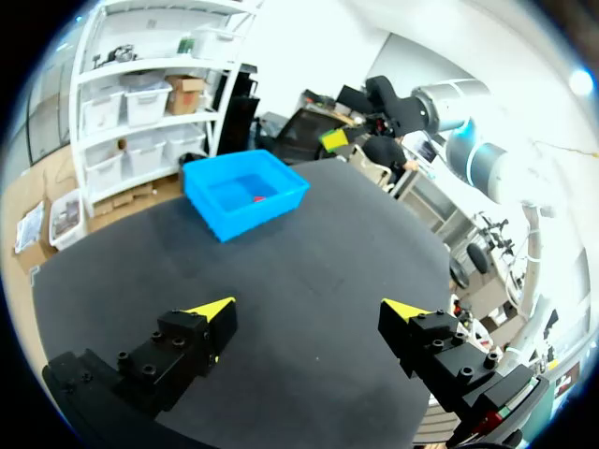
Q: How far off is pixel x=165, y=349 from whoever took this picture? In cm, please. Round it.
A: about 5 cm
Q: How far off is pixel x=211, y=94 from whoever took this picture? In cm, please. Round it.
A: about 134 cm
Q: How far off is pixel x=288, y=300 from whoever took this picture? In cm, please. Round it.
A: about 30 cm
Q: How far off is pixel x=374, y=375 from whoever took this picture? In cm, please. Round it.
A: about 25 cm
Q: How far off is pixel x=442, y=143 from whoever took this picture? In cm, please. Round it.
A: about 234 cm
